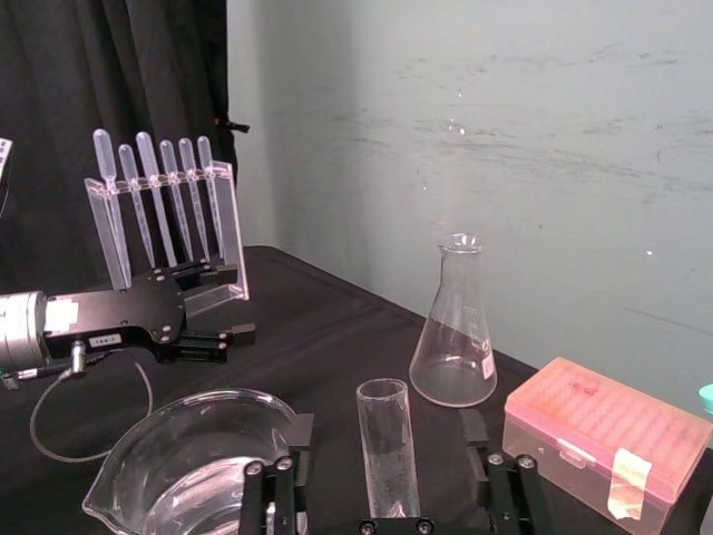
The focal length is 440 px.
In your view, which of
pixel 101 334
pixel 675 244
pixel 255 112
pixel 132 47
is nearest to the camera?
pixel 101 334

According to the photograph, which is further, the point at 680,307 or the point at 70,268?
the point at 70,268

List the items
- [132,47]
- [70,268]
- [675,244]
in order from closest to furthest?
[675,244] → [132,47] → [70,268]

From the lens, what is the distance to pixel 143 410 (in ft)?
1.388

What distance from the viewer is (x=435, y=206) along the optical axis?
854 mm

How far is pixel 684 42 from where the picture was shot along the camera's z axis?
492mm

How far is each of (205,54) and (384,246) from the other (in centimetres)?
59.7

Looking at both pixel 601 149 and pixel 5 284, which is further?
pixel 5 284

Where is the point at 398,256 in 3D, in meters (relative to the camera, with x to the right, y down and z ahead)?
(0.083, -0.039, 0.981)

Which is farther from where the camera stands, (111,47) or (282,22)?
(282,22)

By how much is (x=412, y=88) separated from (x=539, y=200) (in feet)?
1.044

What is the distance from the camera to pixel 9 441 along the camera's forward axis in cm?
38.9

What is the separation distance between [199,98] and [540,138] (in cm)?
60.7

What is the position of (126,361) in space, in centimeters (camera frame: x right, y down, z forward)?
(-26.9, 10.0, 50.1)

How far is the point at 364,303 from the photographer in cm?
60.4

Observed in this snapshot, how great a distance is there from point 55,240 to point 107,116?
360 millimetres

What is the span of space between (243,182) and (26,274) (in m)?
0.675

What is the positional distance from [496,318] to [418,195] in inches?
11.12

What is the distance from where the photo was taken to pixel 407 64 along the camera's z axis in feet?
2.633

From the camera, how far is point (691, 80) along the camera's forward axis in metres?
0.497

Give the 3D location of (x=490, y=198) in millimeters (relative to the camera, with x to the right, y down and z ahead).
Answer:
(222, -129, 749)

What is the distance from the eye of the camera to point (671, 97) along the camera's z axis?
0.515m

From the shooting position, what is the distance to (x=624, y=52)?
1.768 feet
